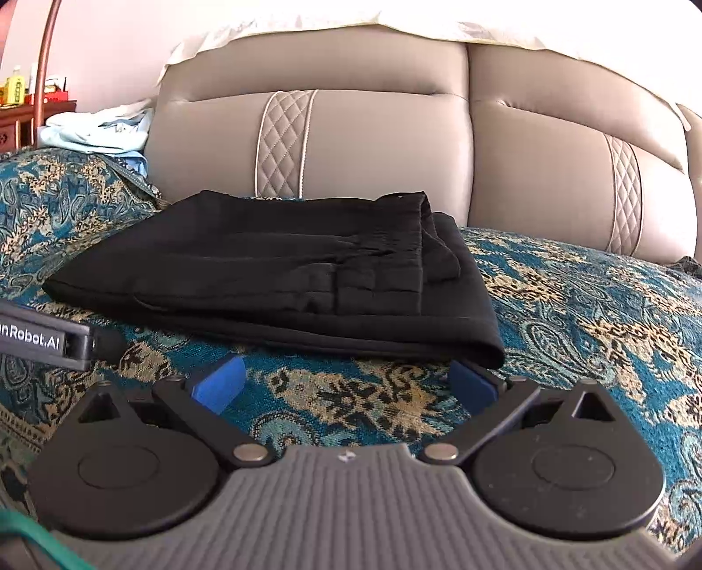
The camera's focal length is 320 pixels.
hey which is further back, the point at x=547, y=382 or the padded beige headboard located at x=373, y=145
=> the padded beige headboard located at x=373, y=145
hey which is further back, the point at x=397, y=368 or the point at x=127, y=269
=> the point at x=127, y=269
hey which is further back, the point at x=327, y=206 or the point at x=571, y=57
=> the point at x=571, y=57
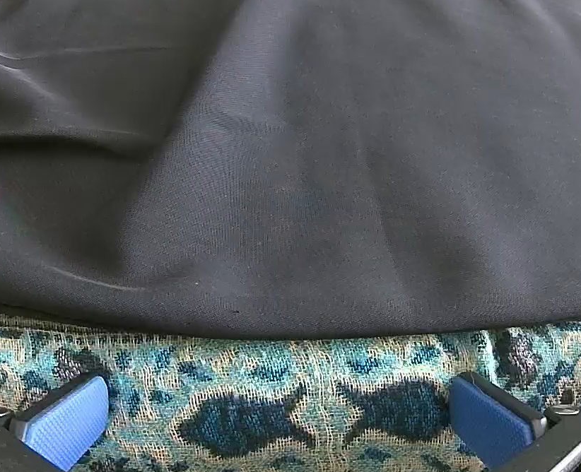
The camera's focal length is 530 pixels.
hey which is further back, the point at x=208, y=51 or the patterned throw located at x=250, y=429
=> the point at x=208, y=51
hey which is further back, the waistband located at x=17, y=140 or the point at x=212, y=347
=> the waistband located at x=17, y=140
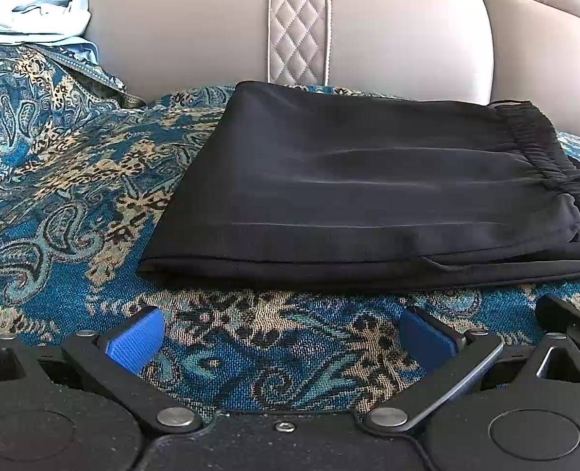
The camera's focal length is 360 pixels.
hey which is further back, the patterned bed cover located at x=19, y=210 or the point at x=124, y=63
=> the point at x=124, y=63
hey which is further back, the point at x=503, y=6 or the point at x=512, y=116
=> the point at x=503, y=6
